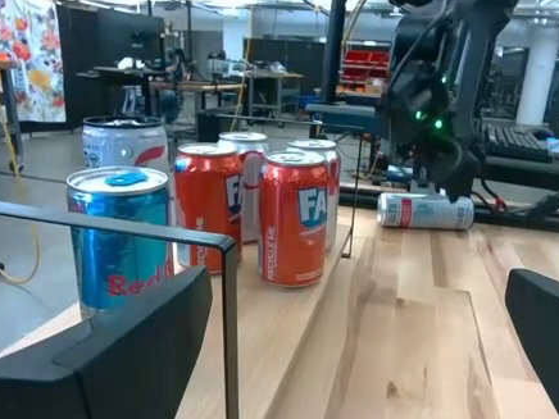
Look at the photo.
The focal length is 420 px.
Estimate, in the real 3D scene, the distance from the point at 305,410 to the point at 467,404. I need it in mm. 131 millimetres
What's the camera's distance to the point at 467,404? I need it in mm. It's about 317 millimetres away.
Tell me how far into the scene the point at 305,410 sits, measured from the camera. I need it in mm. Approximately 315 millimetres.
